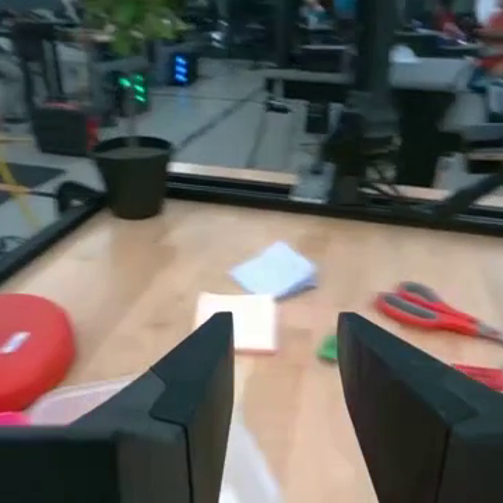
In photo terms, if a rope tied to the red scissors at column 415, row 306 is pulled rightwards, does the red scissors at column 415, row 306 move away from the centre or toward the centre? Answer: away from the centre
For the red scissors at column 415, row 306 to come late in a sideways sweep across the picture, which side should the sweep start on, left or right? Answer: left
